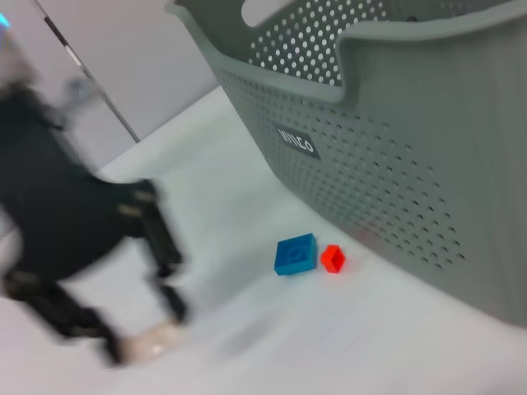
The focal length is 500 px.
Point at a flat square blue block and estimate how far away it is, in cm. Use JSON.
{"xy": [296, 254], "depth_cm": 39.7}
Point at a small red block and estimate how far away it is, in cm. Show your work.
Pixel: (333, 259)
Endpoints: (326, 247), (340, 270)
Size in pixels = sqrt((340 - 326)^2 + (270 - 247)^2) = 27 px
Physical size ≈ 2.0 cm
Depth = focal length * physical size / size in pixels = 500 * 2.0 / 27 = 37.0 cm
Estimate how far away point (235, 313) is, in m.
0.396
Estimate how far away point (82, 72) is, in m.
0.678
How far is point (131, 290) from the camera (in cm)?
48.0
